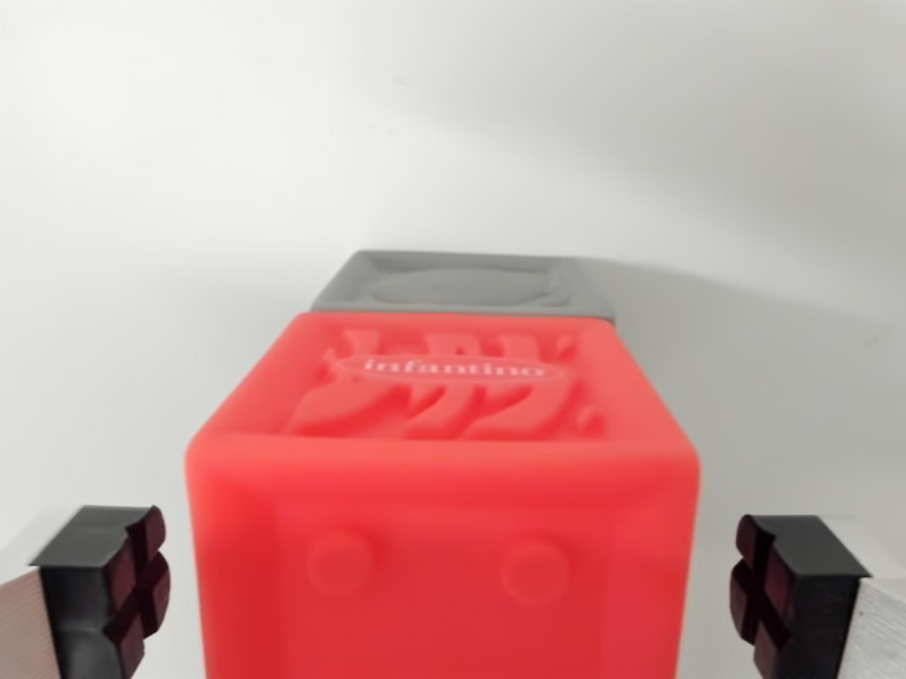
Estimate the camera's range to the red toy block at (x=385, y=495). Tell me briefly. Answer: 78 mm or so.
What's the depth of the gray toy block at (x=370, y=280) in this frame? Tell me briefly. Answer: Its depth is about 152 mm.
